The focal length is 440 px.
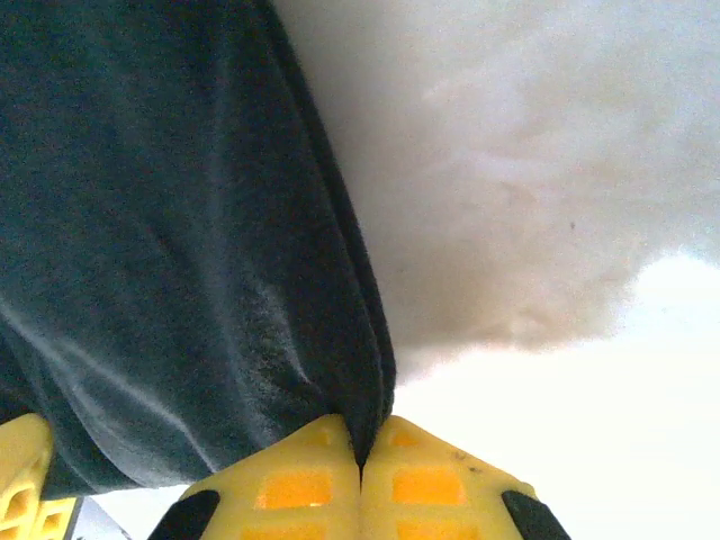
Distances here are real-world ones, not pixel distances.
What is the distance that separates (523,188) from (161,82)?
7.1 centimetres

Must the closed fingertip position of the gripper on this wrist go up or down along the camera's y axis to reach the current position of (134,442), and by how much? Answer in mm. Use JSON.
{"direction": "down", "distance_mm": 26}

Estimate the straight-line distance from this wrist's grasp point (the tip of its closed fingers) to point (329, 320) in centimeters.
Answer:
2.7

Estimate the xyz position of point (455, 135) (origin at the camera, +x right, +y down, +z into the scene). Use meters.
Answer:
(0.016, -0.023, 0.073)

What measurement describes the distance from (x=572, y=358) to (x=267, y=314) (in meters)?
0.065

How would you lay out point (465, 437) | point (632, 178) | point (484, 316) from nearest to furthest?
point (632, 178), point (484, 316), point (465, 437)

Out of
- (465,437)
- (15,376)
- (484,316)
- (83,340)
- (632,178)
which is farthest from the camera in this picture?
(15,376)

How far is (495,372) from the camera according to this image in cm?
10.0

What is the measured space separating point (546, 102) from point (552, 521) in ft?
0.188

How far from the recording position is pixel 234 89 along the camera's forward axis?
0.080 meters

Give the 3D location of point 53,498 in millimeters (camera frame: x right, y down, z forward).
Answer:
(-127, 93, 182)

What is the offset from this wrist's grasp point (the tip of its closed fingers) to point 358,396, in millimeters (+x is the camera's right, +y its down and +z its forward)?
(-1, -8, 4)

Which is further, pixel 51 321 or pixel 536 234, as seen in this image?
pixel 51 321

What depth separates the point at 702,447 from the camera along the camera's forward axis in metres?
0.084

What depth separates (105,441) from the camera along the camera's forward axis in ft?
0.542

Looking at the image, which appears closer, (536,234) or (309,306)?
(536,234)

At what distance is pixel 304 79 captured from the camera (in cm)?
8.0

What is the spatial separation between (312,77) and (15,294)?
0.421 feet

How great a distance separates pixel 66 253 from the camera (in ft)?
0.417

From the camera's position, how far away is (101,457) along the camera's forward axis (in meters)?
0.179

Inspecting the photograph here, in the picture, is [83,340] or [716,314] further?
[83,340]

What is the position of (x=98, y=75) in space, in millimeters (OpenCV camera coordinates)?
(-56, -42, 93)

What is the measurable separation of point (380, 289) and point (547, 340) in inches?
1.45

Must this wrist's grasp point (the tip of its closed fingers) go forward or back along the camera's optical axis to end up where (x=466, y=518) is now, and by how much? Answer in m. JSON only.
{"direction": "back", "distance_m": 0.036}

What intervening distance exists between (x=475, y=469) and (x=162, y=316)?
3.69 inches

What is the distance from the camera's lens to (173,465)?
161 mm

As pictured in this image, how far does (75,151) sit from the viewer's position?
0.356 feet
